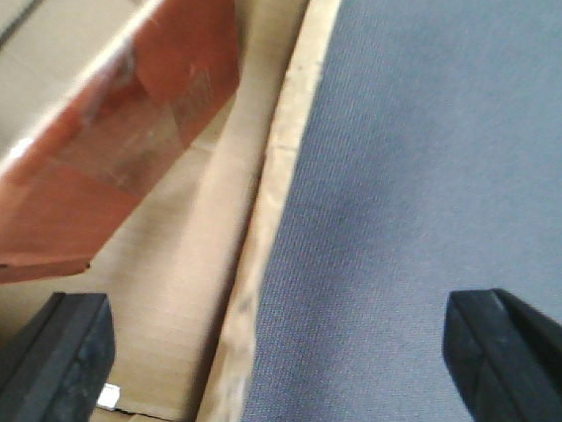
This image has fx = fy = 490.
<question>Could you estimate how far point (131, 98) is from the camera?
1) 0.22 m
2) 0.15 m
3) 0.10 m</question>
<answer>2</answer>
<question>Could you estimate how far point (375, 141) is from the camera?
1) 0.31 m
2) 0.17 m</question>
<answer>1</answer>
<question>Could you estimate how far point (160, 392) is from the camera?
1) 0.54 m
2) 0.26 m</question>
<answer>2</answer>
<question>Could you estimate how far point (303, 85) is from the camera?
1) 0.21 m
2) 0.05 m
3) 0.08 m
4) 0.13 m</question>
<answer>4</answer>
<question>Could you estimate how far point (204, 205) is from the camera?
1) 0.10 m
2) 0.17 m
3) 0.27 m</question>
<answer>3</answer>
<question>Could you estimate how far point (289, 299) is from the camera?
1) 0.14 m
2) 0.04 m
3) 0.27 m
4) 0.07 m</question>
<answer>3</answer>
